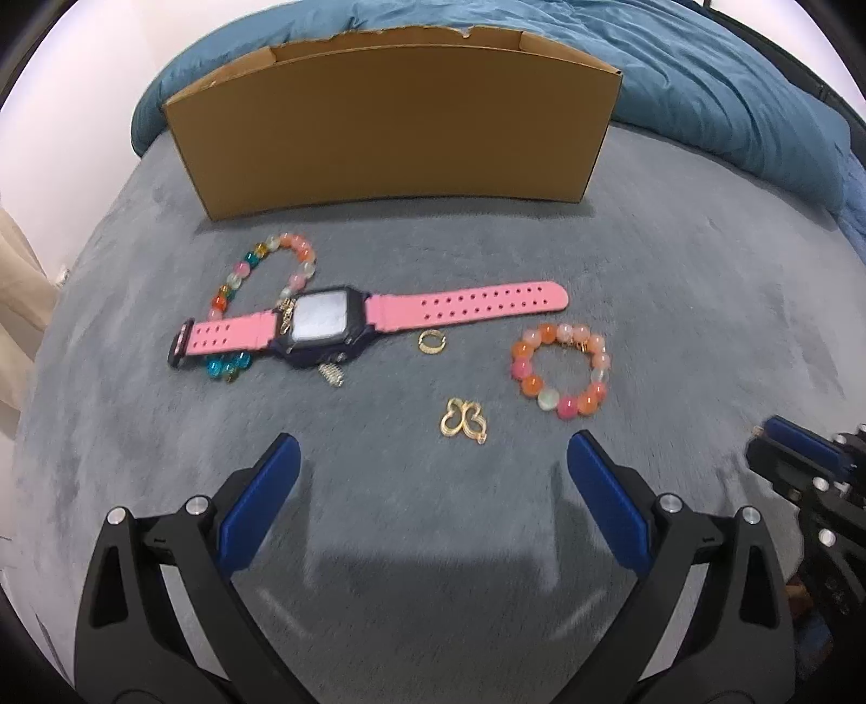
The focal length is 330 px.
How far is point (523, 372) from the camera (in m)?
0.150
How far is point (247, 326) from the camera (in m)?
0.156
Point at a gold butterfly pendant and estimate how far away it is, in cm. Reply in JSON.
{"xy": [464, 428], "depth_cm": 13.9}
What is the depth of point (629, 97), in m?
0.285
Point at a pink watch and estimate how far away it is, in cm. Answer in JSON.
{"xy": [320, 325], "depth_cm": 15.4}
